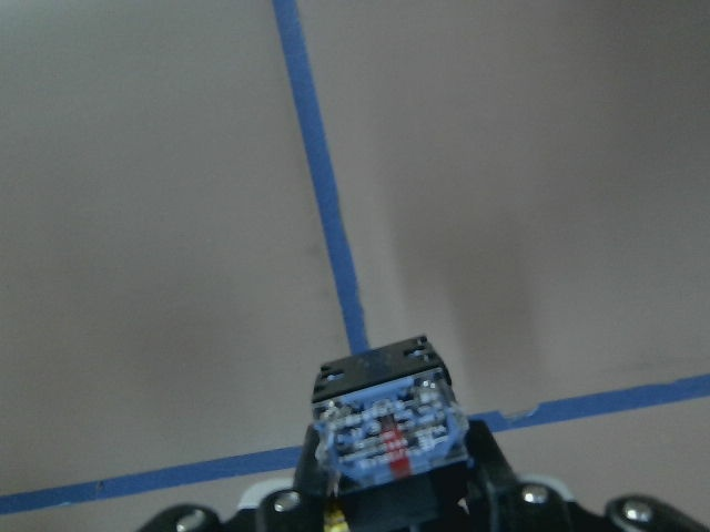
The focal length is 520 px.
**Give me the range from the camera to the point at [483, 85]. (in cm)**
21.0

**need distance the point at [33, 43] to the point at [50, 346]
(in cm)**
13.6

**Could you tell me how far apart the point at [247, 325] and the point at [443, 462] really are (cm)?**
13.3

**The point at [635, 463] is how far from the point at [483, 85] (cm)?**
17.5

